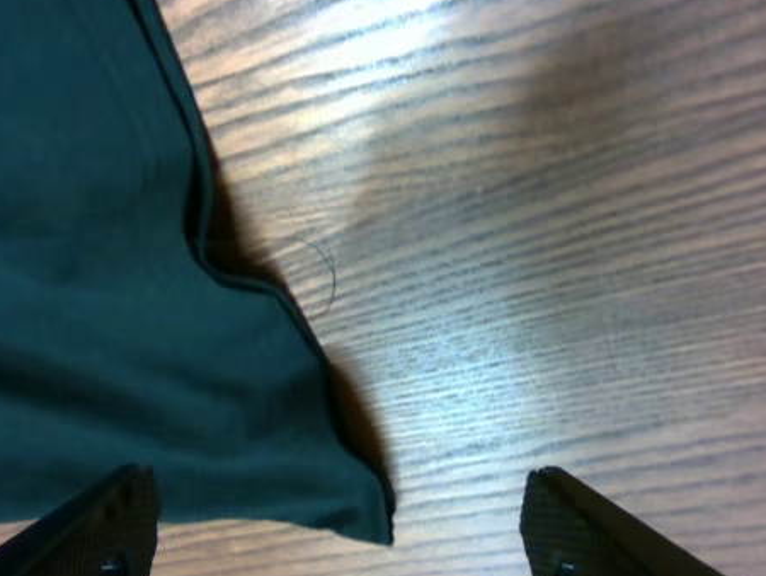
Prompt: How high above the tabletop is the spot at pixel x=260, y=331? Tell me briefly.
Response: The spot at pixel x=260, y=331 is 0.0 cm above the tabletop.

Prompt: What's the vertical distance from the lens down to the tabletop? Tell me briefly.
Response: The lens's height over the tabletop is 15.4 cm.

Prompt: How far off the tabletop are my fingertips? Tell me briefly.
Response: The fingertips are 8.8 cm off the tabletop.

